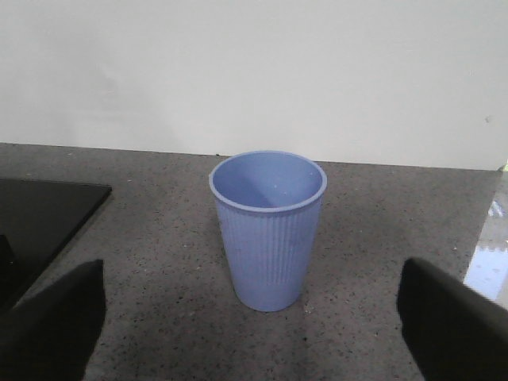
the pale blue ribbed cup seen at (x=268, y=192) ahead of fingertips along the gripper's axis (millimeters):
197
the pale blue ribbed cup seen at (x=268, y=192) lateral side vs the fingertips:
right
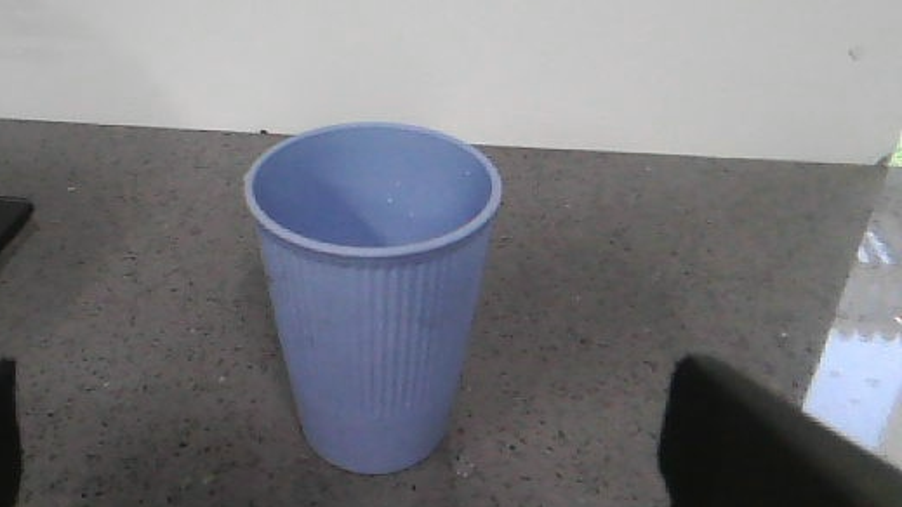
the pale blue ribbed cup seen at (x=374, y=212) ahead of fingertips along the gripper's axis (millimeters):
196
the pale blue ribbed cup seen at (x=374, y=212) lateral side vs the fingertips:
right
